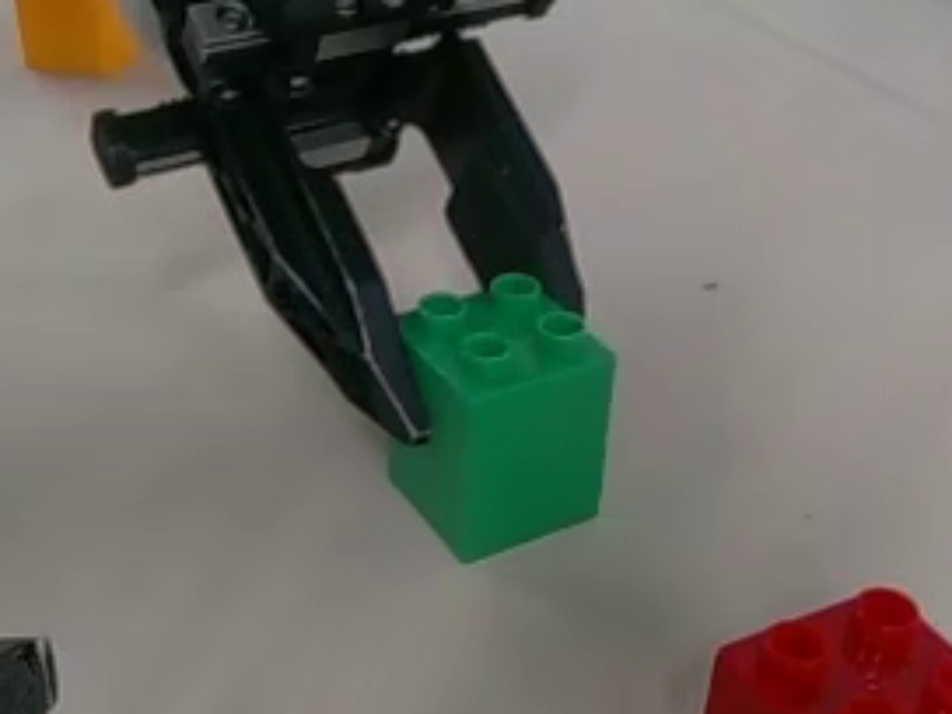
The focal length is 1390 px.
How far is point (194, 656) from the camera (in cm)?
24.2
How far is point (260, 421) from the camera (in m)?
0.293
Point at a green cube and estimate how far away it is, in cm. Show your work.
Position in the image: (512, 369)
Edges: (489, 553), (515, 278)
Size in the image = √((515 − 489)² + (553 − 278)²) = 276 px
True size ≈ 5.2 cm
Depth = focal length × true size / size in the image = 1390 × 5.2 / 276 = 26.2 cm
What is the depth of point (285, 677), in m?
0.239
